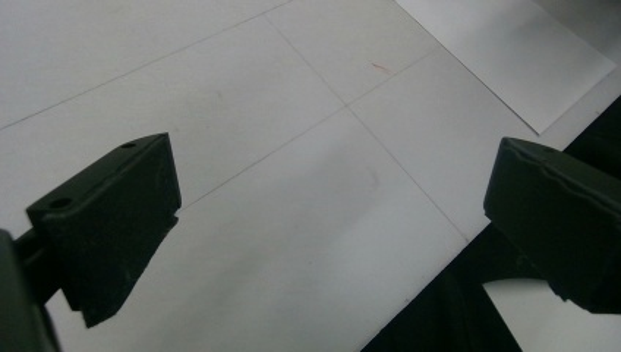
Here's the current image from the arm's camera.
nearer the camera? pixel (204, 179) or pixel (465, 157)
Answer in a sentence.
That would be pixel (204, 179).
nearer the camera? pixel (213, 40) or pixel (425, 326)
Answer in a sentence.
That would be pixel (425, 326).
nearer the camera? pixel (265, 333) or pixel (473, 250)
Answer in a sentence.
That would be pixel (265, 333).
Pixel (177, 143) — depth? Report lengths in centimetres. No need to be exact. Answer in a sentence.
I'd say 17 centimetres.
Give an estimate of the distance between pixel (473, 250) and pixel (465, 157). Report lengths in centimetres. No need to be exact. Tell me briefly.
Approximately 6 centimetres.
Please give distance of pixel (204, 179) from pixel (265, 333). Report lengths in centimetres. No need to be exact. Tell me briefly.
Just about 8 centimetres.
